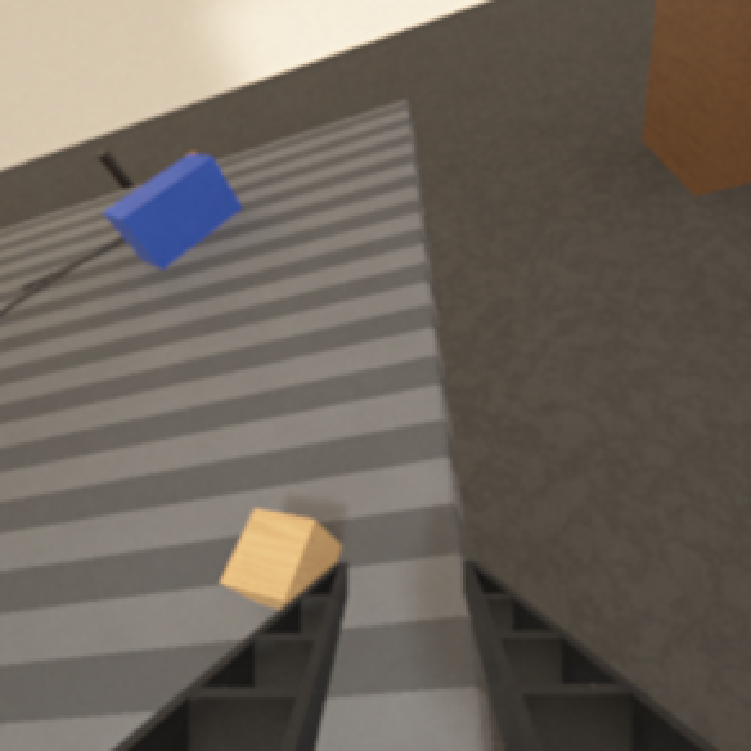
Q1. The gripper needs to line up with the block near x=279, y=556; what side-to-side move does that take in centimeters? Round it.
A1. 5 cm to the left

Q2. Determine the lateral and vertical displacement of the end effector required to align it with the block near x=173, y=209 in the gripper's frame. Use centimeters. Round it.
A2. 23 cm to the left, then 21 cm up

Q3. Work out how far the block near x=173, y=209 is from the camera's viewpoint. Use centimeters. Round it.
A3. ~46 cm

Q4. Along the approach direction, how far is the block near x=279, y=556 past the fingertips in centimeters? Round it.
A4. ~6 cm

